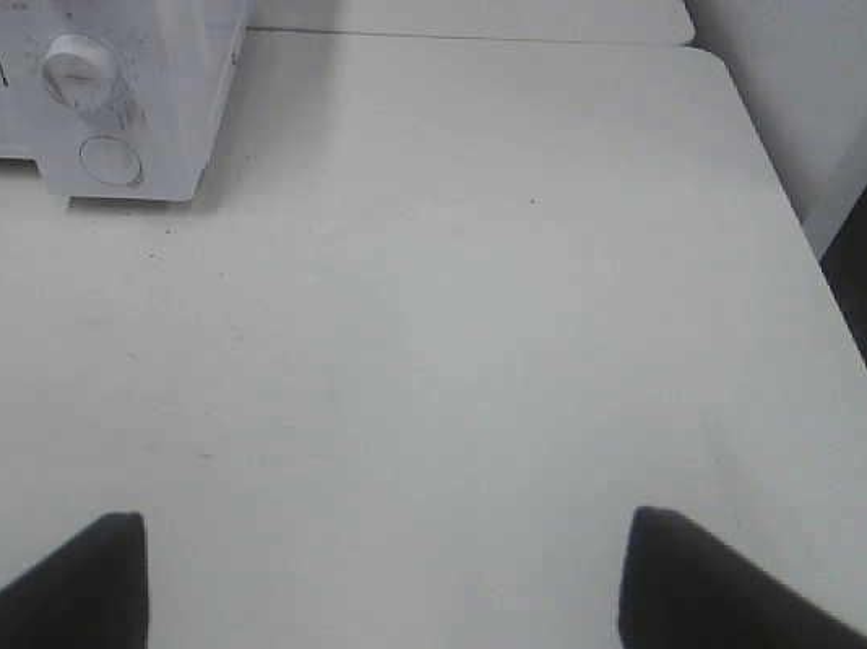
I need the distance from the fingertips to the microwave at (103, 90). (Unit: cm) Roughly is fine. 39 centimetres in a straight line.
